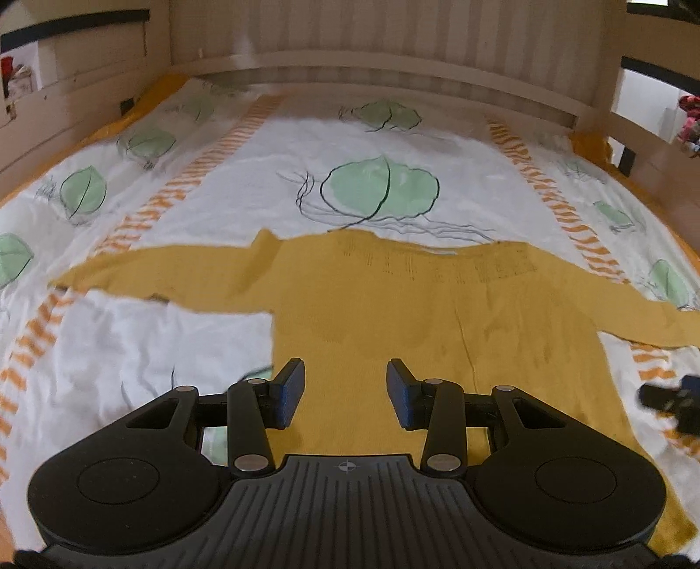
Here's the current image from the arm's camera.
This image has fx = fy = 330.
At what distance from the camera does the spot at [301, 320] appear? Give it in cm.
about 34.4 cm
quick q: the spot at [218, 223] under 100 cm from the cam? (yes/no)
yes
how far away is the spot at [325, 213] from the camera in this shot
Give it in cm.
about 54.0 cm
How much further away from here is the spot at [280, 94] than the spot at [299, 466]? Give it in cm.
about 99.3 cm
